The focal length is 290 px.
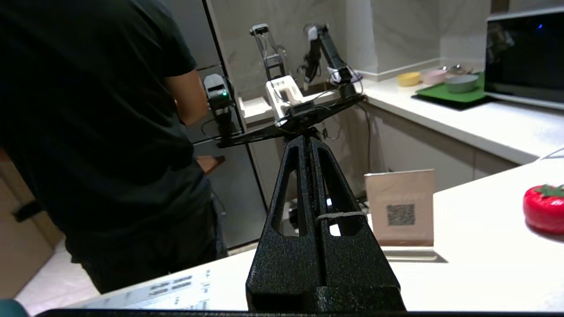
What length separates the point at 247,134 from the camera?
4.430 ft

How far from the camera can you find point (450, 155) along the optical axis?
0.988 meters

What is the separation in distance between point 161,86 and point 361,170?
55.69 inches

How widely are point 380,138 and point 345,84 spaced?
33.1 centimetres

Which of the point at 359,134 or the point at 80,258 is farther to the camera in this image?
the point at 359,134

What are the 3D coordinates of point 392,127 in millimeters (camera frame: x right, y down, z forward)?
(508, -163, 1333)

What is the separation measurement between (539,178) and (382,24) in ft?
3.989

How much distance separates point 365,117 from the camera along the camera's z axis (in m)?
1.575

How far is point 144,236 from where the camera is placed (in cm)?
67.4

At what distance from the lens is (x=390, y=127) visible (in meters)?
1.352

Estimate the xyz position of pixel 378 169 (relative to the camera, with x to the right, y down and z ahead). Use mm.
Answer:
(544, 41, 1633)

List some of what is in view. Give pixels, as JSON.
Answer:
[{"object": "thin pale thread", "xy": [341, 215]}]

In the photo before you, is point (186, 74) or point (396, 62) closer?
point (186, 74)

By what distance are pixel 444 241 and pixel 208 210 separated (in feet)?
1.830

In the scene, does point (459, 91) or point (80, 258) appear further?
point (459, 91)

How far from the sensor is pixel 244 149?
1724 mm

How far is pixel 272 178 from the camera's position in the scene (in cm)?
186.2

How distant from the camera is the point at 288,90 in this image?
1.437 m
